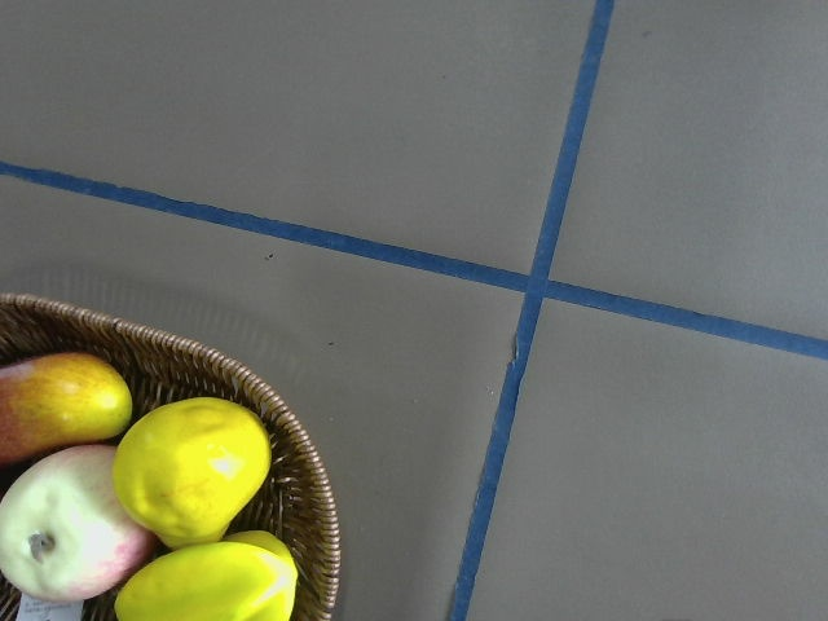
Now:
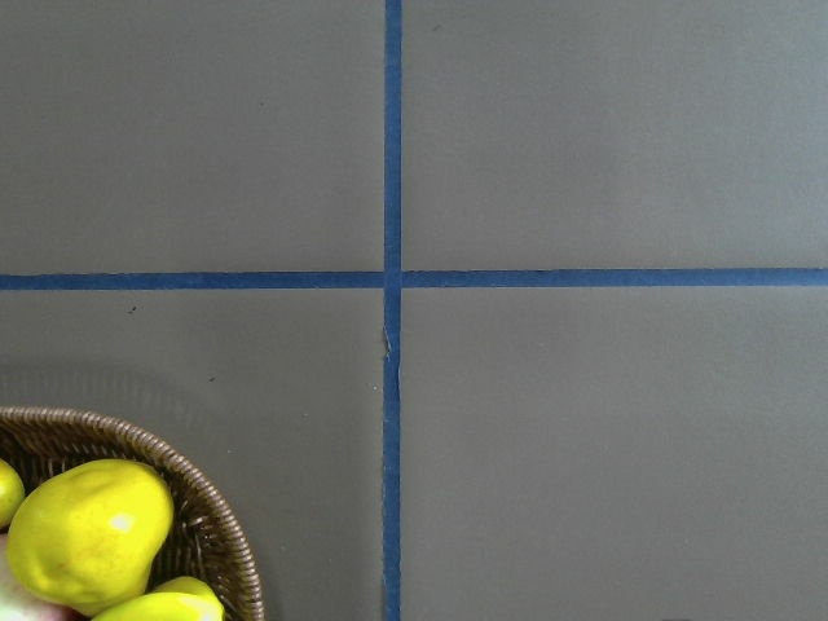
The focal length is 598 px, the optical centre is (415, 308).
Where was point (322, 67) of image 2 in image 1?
[515, 52]
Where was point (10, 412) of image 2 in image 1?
[140, 330]
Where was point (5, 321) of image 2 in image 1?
[146, 239]
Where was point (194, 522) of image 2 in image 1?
[283, 479]
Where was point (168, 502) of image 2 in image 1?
[269, 456]
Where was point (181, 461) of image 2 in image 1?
[292, 419]
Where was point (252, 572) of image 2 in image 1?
[336, 547]
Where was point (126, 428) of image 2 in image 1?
[246, 374]
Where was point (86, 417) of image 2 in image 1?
[210, 353]
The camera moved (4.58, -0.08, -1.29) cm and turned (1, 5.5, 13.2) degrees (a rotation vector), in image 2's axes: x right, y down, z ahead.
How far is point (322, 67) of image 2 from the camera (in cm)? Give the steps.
Same point in image 1: (515, 52)
Lens distortion: small
Corrected for the turn = (515, 52) rotated by (-1, -5.5, -13.2) degrees = (398, 57)
Parallax in x = 398 - 322 = 76 px
Pixels from centre = 398 - 415 = -17 px
Depth = (focal length * move right - pixels from centre * move ahead) / parallax = (598 * 4.58 - (-17) * (-1.29)) / 76 = (2738.84 - 21.93) / 76 = 2716.91 / 76 = 35.7 cm
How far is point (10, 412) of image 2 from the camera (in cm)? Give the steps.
Same point in image 1: (140, 330)
Lens distortion: small
Corrected for the turn = (140, 330) rotated by (-1, -5.5, -13.2) degrees = (81, 414)
Parallax in x = 81 - 10 = 71 px
Pixels from centre = 81 - 415 = -334 px
Depth = (focal length * move right - pixels from centre * move ahead) / parallax = (598 * 4.58 - (-334) * (-1.29)) / 71 = (2738.84 - 430.86) / 71 = 2307.98 / 71 = 32.5 cm
